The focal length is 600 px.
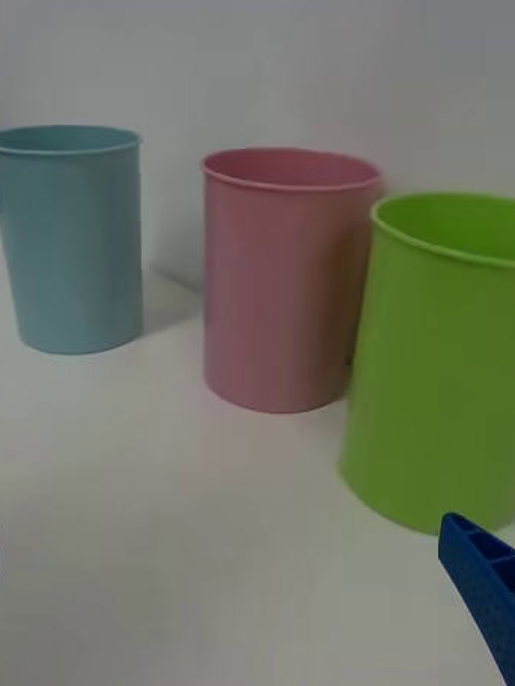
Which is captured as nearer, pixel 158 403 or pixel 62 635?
pixel 62 635

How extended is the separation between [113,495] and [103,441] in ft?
0.239

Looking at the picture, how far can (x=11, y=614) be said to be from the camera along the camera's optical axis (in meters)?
0.361

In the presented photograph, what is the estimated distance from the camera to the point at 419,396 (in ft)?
1.349

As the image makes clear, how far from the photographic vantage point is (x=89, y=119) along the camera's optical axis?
0.870 metres

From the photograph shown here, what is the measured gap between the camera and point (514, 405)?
0.397 meters

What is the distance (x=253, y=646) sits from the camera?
0.360 m

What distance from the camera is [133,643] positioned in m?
0.353

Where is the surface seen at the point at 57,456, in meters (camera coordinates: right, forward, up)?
(-0.174, 0.501, -0.099)

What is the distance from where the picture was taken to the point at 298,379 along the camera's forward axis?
0.568m

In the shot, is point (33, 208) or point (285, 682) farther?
point (33, 208)

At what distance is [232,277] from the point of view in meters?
0.531

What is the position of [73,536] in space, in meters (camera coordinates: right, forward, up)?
(-0.137, 0.424, -0.144)

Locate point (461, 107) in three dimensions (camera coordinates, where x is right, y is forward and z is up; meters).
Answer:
(0.169, 0.512, 0.196)

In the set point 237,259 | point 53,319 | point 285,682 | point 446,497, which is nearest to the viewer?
point 285,682

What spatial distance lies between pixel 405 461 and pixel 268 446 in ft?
0.457

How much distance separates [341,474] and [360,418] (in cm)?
7.0

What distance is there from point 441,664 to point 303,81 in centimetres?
52.4

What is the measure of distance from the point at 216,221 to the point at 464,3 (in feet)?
0.847

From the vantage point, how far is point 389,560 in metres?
0.431

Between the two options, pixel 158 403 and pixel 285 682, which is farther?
pixel 158 403

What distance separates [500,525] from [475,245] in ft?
0.731

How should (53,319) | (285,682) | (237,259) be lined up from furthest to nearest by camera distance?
1. (53,319)
2. (237,259)
3. (285,682)
